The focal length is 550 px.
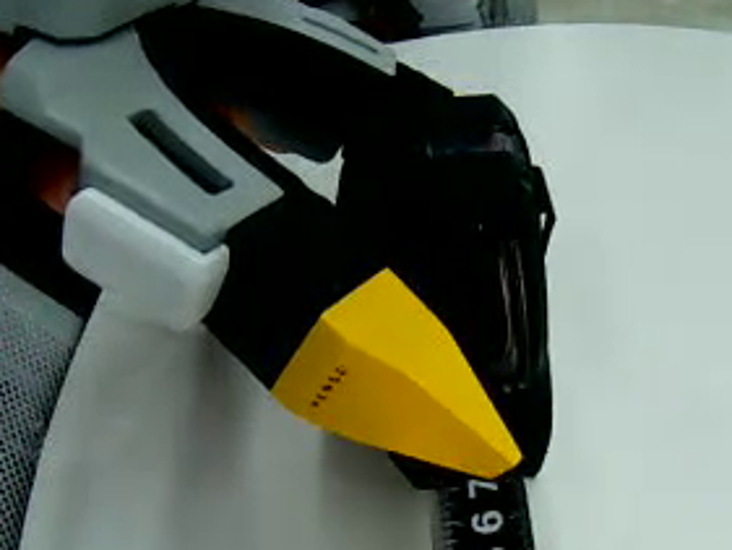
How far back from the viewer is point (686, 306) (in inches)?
6.46

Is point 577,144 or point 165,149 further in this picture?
point 577,144

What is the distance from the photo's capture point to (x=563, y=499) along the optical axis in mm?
131

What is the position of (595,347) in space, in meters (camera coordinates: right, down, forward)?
(0.072, 0.021, 0.162)

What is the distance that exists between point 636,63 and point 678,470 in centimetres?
31.4

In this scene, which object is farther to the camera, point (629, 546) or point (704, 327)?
point (704, 327)

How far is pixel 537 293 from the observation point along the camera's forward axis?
4.82 inches

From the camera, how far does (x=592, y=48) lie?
14.65 inches

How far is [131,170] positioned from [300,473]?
0.104 metres

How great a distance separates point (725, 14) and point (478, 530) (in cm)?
333.2

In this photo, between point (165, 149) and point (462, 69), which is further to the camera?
point (462, 69)

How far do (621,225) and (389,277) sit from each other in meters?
0.130

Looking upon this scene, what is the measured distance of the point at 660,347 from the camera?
156 millimetres

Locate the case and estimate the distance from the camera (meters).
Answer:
(464,254), 0.120 meters

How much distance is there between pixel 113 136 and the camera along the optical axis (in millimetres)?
101

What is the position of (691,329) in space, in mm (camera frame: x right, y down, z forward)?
(105, 13, 157)

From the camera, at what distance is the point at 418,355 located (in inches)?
4.09

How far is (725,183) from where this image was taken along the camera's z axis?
0.210 metres
